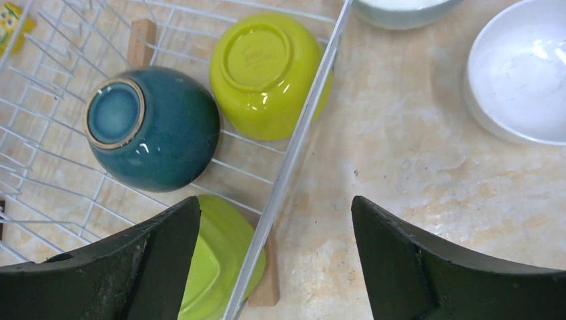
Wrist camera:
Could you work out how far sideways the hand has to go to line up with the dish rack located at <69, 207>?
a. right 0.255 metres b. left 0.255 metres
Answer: b
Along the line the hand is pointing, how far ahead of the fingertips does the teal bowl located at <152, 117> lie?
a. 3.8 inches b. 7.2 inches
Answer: a
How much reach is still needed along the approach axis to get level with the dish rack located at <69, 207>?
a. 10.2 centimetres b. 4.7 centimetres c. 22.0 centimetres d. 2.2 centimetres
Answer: a
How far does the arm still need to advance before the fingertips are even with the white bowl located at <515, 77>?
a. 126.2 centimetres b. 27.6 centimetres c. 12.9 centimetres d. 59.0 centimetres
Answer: c
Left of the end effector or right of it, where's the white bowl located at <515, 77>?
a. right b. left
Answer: a
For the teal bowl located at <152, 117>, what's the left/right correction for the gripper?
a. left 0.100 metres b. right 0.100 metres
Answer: a
